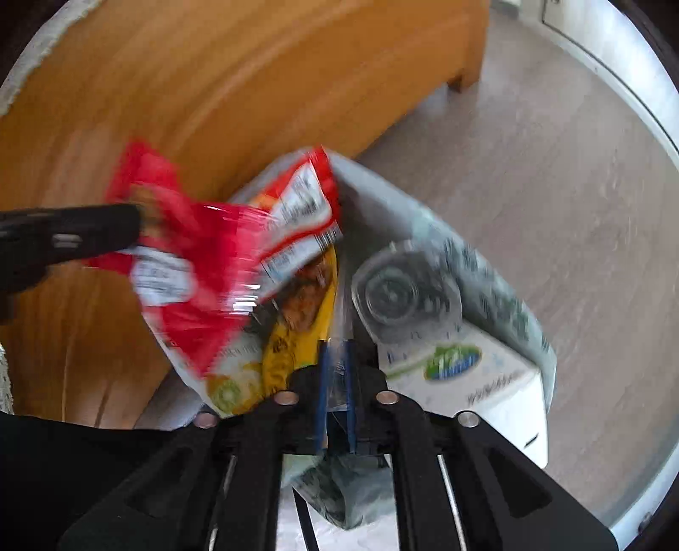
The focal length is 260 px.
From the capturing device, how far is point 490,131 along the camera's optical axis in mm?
321

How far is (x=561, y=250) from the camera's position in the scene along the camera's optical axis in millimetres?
273

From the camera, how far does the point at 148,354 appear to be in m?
0.301

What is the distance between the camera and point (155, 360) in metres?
0.327

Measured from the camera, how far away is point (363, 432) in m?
0.065

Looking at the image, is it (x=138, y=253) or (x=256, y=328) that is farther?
(x=256, y=328)

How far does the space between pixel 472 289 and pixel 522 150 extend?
0.344 metres

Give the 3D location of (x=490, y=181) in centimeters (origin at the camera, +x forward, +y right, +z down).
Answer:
(31.6, 22.4, -14.6)

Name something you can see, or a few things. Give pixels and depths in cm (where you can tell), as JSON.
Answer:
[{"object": "white carton", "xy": [467, 373], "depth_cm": 10.7}, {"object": "trash bag", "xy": [382, 187], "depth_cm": 16.4}, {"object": "red-and-white packet", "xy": [306, 204], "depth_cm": 17.7}, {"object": "red wrapper", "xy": [183, 237], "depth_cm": 8.2}, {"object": "yellow packet", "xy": [297, 322], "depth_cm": 19.5}, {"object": "dark sleeve", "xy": [85, 466]}]

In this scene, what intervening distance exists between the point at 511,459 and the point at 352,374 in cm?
6.4

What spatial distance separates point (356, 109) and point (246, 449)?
29.9cm

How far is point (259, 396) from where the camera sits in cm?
18.5

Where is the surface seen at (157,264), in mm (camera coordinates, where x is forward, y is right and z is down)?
(78, -65, -6)

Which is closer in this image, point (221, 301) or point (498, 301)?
point (221, 301)

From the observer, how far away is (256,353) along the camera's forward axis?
211 millimetres

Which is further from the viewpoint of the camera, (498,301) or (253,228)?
(498,301)

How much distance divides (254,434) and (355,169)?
17.0 cm

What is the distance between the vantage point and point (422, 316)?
177mm
